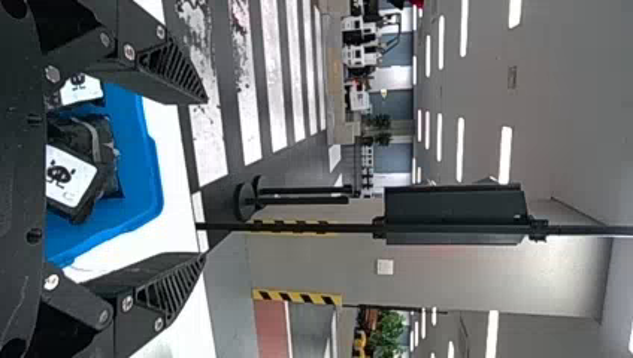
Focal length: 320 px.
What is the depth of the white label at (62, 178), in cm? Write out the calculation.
Actual size ≈ 5.3 cm
Edge pixels: (52, 198), (73, 157)
Size in pixels = √((73 - 52)² + (198 - 157)²) = 46 px
Depth = focal length × actual size / size in pixels = 320 × 5.3 / 46 = 36.9 cm
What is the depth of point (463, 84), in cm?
599.8
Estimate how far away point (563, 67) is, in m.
2.801
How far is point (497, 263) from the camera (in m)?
2.376
